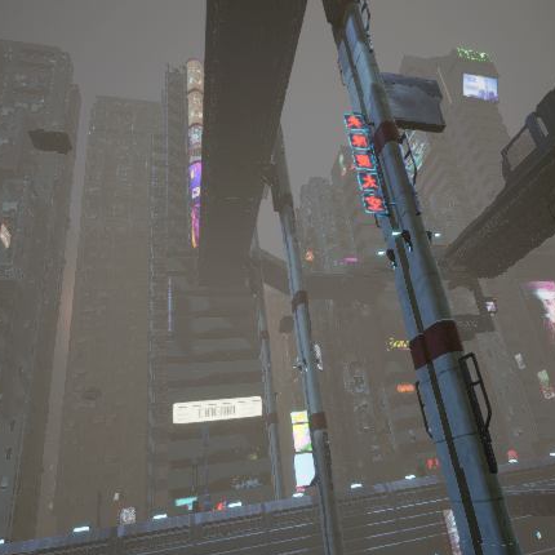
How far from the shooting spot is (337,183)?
73.8 m

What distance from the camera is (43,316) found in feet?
186

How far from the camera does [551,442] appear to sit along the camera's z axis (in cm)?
5760

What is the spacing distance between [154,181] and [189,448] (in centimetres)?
4195

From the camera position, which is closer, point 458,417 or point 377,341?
point 458,417

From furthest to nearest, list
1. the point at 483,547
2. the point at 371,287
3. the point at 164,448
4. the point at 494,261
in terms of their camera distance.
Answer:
the point at 164,448 → the point at 371,287 → the point at 494,261 → the point at 483,547

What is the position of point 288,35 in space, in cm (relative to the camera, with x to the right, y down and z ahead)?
(88, -1528, 2769)

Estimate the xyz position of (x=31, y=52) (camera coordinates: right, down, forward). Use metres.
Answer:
(-39.96, -36.65, 75.26)

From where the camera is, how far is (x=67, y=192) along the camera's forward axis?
234 feet

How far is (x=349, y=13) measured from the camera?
68.9 feet

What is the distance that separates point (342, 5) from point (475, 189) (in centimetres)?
6571

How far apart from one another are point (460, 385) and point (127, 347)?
74535mm

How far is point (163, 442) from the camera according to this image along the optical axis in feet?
190

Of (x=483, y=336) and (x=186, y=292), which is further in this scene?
(x=483, y=336)

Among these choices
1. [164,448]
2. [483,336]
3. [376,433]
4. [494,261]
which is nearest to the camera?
[494,261]

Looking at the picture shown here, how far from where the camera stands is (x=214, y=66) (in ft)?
96.9

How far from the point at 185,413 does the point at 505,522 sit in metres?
41.8

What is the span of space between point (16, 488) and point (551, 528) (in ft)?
182

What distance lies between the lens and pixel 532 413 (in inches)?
2253

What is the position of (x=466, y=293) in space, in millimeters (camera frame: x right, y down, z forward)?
(32287, 2881, 67454)

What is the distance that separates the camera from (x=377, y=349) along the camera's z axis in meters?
57.4

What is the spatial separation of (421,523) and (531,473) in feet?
48.5

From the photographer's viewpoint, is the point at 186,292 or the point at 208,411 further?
the point at 186,292
